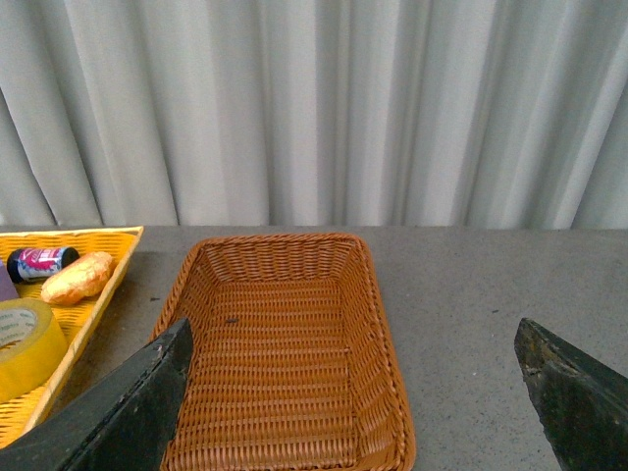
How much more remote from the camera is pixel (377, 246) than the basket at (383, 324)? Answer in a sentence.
From the viewpoint, pixel (377, 246) is farther than the basket at (383, 324) by approximately 277 millimetres.
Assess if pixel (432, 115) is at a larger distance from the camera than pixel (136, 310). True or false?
true
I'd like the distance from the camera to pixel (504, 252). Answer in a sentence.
In camera coordinates, pixel (504, 252) has a depth of 657 millimetres.
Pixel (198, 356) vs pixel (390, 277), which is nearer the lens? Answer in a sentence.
Pixel (198, 356) and pixel (390, 277) differ in depth, and the closer of them is pixel (198, 356).
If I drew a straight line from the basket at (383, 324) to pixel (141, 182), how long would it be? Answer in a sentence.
Between the basket at (383, 324) and pixel (141, 182), the distance is 494 millimetres.
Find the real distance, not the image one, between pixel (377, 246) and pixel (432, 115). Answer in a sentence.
Measured point to point, pixel (377, 246) and pixel (432, 115) are 240 millimetres apart.
